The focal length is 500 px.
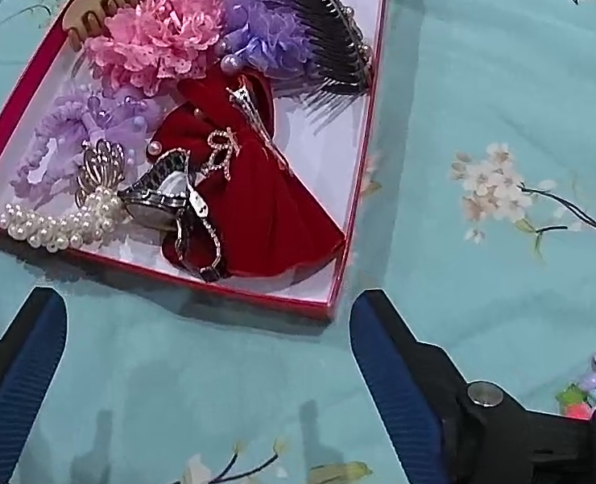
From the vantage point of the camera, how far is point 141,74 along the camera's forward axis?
24.8 cm

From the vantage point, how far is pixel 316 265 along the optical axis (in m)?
0.212

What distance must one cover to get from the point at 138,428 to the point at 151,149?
0.464ft

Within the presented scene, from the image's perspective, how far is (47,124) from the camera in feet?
0.794

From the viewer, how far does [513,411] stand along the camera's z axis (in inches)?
3.06

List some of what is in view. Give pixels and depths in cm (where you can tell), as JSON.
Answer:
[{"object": "bed", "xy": [517, 97], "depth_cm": 24.4}, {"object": "red tray", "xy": [351, 175]}]

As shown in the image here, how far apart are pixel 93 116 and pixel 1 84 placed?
0.402 ft

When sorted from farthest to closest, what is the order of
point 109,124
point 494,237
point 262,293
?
point 109,124, point 494,237, point 262,293

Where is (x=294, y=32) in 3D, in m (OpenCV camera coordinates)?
(0.001, -0.105, 0.236)

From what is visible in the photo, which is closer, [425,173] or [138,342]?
[138,342]

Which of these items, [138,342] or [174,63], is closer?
[138,342]

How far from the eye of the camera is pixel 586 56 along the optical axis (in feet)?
0.812

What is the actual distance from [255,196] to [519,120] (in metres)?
0.145

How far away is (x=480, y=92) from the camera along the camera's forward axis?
9.76 inches

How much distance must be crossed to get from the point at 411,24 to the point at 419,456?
258mm

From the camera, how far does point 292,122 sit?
0.251 m

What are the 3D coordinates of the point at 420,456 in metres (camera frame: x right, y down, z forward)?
(0.022, 0.037, 0.079)

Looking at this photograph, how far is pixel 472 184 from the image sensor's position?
0.227 m
